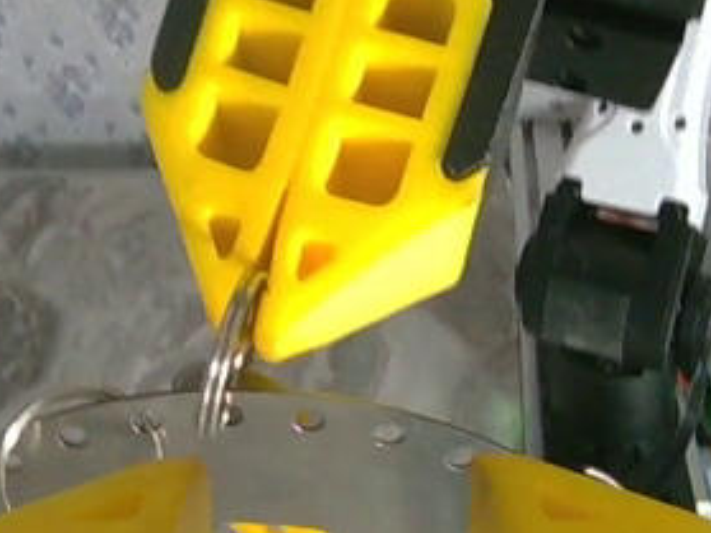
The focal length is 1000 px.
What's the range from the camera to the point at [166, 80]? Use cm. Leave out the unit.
13.8

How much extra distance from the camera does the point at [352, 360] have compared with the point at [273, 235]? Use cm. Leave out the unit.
46.6

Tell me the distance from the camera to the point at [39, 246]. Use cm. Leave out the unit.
71.0

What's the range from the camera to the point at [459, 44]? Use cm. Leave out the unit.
13.4

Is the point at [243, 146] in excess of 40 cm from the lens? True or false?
false

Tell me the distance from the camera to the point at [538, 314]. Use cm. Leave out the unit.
46.1

